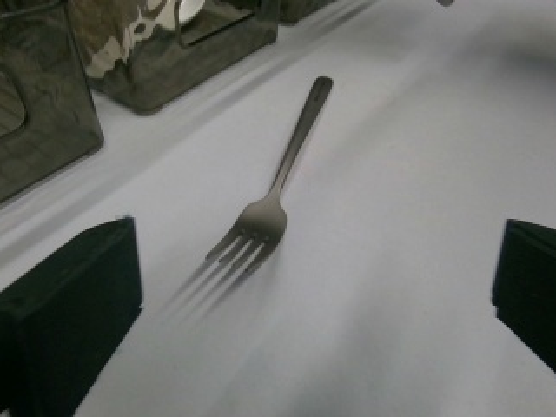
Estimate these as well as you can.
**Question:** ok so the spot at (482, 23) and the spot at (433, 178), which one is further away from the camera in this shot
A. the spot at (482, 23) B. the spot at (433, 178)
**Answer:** A

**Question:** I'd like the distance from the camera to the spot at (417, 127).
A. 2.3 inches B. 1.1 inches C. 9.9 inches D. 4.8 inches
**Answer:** C

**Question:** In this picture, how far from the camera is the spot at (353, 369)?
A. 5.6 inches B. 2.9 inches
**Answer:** A

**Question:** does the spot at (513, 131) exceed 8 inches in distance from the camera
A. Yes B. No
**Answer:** A

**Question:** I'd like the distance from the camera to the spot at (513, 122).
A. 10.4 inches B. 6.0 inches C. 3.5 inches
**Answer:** A

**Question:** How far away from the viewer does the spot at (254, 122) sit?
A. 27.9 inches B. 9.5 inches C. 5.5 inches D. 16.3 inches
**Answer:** B

